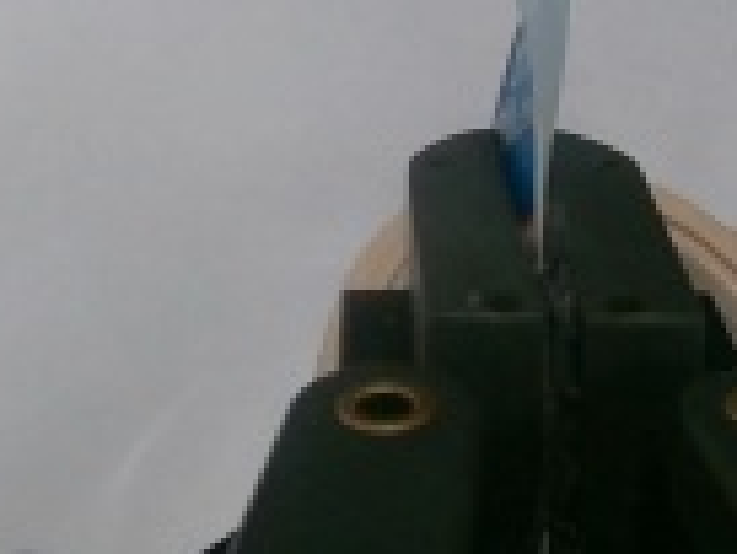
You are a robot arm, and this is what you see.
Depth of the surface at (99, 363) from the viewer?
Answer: approx. 268 millimetres
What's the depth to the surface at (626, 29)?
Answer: approx. 333 millimetres
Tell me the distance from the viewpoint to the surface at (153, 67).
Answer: approx. 307 millimetres
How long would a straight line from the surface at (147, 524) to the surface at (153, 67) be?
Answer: approx. 121 millimetres
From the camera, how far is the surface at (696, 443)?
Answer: approx. 74 millimetres
